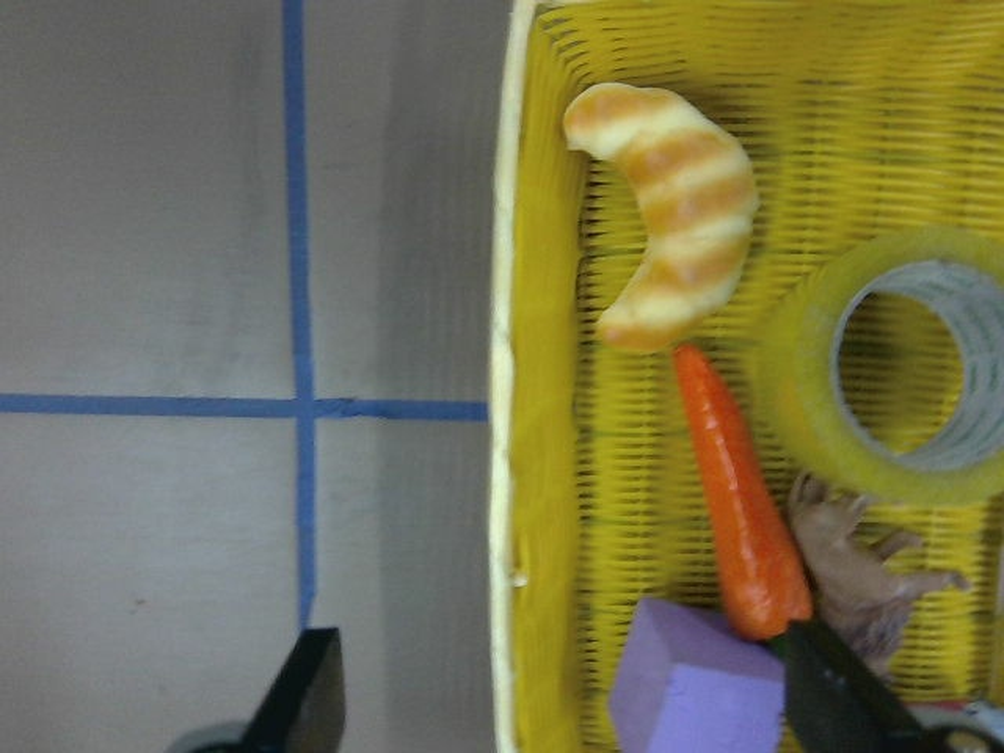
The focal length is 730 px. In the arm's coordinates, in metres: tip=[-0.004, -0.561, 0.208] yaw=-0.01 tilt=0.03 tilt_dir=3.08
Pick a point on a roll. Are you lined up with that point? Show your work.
Roll: at (946, 267)
Where the gripper would land: (548, 471)
Error right in the image ≈ 0.163 m
Error up in the image ≈ 0.084 m
Image right, in the arm's axes = (cos(yaw), sin(yaw)) = (cos(-0.01), sin(-0.01)) = (1.000, -0.010)
Image up, in the arm's axes = (-sin(yaw), cos(yaw)) = (0.010, 1.000)
Move = error right × image right + error up × image up = 0.163 × (1.000, -0.010) + 0.084 × (0.010, 1.000) = (0.164, 0.082) m
Goal = tip + move = (-0.004, -0.561) + (0.164, 0.082) = (0.160, -0.479) m
Length of the move = √(0.164² + 0.082²) = 0.183 m
Lined up (within 0.02 m)? 0.183 ≥ 0.02, so no
